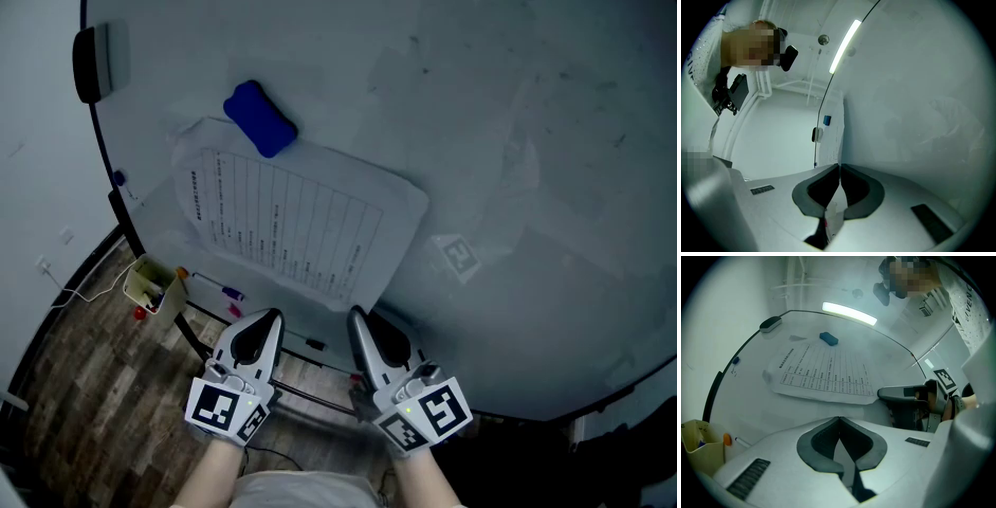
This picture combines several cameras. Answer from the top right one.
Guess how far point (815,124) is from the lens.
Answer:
6.8 feet
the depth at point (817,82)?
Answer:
7.2 feet
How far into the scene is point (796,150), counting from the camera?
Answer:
5.1 feet
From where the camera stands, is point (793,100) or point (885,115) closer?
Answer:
point (885,115)
